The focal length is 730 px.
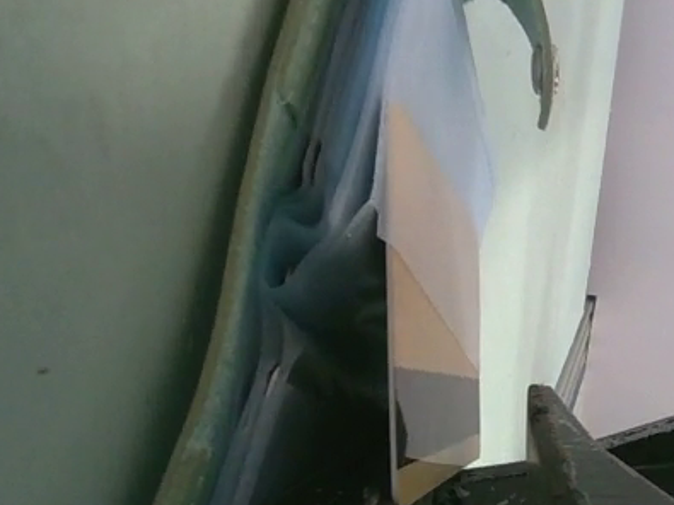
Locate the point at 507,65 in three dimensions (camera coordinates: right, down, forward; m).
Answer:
(0.053, -0.058, 0.227)

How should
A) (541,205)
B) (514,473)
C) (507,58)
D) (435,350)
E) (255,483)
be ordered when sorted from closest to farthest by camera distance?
(255,483) → (435,350) → (514,473) → (507,58) → (541,205)

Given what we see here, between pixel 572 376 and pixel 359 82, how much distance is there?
54.6cm

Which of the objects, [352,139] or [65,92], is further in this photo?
[352,139]

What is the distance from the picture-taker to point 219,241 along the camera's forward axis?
0.10 m

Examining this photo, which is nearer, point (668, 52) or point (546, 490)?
point (546, 490)

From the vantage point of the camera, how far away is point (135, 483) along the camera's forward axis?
88mm

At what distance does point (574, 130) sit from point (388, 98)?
0.33 meters

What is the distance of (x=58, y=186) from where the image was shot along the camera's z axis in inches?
2.87

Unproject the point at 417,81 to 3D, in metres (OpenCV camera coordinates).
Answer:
(0.013, -0.026, 0.116)

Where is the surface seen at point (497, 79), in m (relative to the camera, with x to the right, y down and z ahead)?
(0.048, -0.052, 0.218)

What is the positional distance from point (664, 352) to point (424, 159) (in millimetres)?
664

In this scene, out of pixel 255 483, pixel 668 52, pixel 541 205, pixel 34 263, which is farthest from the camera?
pixel 668 52

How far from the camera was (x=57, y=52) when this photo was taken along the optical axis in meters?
0.07

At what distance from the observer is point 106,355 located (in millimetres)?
81

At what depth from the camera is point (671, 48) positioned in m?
0.62

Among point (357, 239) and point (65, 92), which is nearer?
point (65, 92)

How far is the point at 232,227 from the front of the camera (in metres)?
0.10

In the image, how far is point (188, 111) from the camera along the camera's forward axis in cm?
8.9

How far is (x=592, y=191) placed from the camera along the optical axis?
22.25 inches

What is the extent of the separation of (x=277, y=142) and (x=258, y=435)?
0.125 feet

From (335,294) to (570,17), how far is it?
10.98 inches
